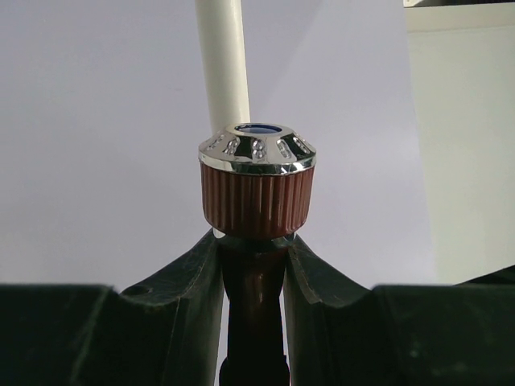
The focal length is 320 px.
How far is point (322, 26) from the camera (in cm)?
65.2
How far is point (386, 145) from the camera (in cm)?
70.7
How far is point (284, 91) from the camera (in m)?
0.641
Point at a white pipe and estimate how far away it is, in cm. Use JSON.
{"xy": [219, 16], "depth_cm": 15.3}
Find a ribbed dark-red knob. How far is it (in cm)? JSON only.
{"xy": [256, 165], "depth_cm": 8.9}
